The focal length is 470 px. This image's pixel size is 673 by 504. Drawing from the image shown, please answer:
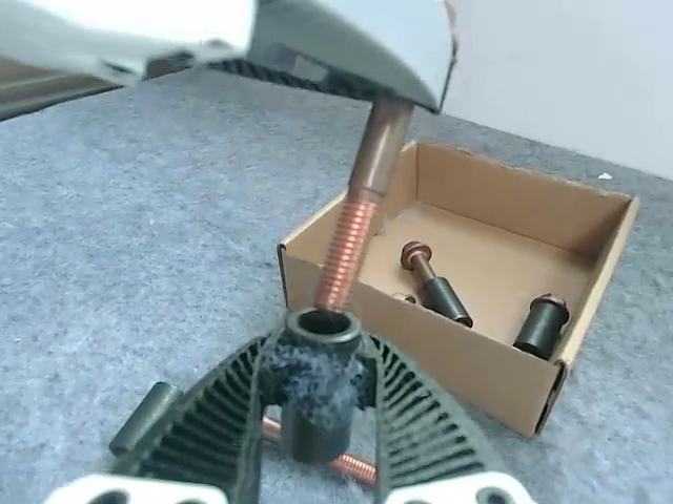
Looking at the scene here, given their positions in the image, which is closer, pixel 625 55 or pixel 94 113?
pixel 625 55

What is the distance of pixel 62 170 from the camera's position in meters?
0.439

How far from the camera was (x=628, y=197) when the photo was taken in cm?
28.6

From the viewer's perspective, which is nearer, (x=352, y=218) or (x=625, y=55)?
(x=352, y=218)

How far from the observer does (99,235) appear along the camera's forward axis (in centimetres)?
35.5

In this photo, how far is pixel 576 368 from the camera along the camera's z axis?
24.8 centimetres

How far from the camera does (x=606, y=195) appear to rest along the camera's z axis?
0.291m

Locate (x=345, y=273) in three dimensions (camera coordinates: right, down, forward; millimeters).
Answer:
(-1, 5, 113)

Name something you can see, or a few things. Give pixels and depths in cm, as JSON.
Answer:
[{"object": "sleeve", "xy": [321, 328], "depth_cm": 11.2}]

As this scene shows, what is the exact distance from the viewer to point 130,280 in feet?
1.025

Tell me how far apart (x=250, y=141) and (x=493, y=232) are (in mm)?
265

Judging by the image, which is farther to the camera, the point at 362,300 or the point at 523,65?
the point at 523,65

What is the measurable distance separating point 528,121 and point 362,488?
15.10 inches

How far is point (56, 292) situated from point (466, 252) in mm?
270

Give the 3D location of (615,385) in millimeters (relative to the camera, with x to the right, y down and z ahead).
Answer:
(134, 67, 239)

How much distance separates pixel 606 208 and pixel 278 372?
10.34 inches

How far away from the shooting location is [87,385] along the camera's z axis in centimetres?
24.7

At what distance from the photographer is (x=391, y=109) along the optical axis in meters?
0.106
